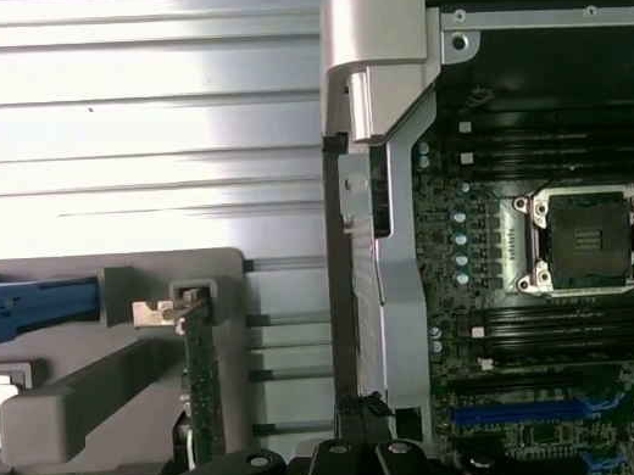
Tell me the distance from the viewpoint to the spot at (90, 135). (Unit: m) Roughly is fine. Return JSON.

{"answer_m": 0.35}

Which one is deeper in the image, the spot at (437, 339) or the spot at (17, 445)? Return JSON.

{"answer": "spot at (437, 339)"}

Depth estimate for the spot at (160, 115), please. (Unit: m) Roughly is fine. Return JSON.

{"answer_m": 0.35}

How far does the camera sit from the spot at (305, 88)? (Unit: m) Roughly is fine. Return JSON.

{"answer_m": 0.35}

